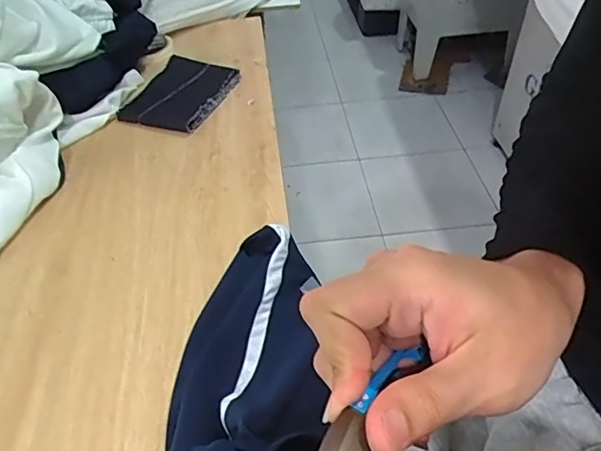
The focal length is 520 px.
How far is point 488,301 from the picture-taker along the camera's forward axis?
0.736ft

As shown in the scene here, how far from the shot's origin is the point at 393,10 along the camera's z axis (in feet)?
8.073

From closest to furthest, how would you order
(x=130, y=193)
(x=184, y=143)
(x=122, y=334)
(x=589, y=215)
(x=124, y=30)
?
(x=589, y=215)
(x=122, y=334)
(x=130, y=193)
(x=184, y=143)
(x=124, y=30)

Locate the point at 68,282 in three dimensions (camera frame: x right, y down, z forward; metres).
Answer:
(-0.260, 0.064, 0.572)

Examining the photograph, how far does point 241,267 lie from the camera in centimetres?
53.7

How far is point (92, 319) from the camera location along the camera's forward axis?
538 mm

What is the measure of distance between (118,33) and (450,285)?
74.7 cm

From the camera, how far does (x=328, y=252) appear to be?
1697 millimetres

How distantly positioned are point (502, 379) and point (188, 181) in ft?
1.765

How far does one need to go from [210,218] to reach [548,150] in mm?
387

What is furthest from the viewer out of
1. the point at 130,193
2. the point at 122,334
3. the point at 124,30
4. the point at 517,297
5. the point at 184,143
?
the point at 124,30

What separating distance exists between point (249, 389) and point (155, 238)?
246 millimetres

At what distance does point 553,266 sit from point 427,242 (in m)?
1.487

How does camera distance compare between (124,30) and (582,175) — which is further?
(124,30)

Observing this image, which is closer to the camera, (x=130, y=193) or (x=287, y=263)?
(x=287, y=263)

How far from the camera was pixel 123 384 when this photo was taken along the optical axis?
1.557 feet

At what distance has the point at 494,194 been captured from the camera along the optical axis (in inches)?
72.27

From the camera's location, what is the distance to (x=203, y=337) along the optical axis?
496 mm

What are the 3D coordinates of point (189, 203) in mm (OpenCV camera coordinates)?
(-142, -28, 657)

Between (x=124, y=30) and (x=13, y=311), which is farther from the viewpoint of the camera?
(x=124, y=30)

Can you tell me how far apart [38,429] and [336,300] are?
1.207 feet

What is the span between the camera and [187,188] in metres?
0.678

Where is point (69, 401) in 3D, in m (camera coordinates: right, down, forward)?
(-0.211, 0.161, 0.467)
